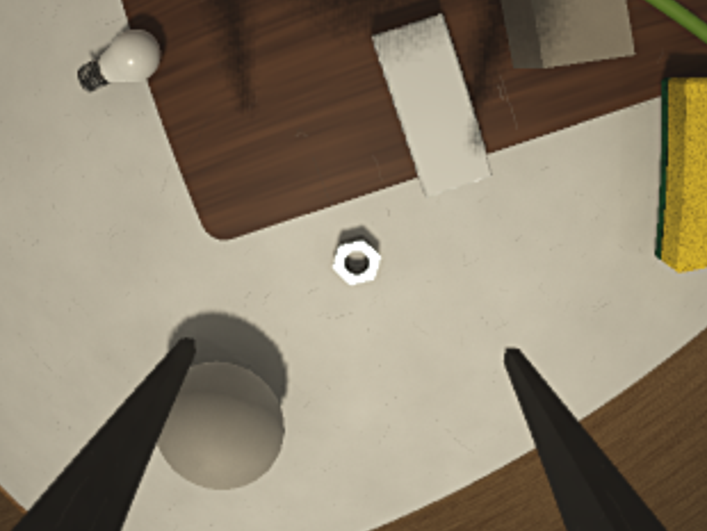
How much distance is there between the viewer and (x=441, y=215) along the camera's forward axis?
0.766 ft

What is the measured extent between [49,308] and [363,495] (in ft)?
0.74

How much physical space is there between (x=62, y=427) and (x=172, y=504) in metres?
0.09

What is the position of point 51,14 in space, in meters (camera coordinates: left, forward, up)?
(0.157, 0.200, 0.121)

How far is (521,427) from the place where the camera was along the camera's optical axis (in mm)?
281

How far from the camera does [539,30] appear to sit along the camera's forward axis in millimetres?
163

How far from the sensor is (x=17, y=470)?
0.32 metres

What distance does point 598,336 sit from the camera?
25.8cm

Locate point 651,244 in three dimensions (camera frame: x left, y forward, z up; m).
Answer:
(-0.160, 0.237, 0.006)

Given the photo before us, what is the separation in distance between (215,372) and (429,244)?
0.393ft

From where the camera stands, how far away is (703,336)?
1.10 metres

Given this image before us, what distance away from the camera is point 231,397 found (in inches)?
8.71

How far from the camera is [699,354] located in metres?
1.12
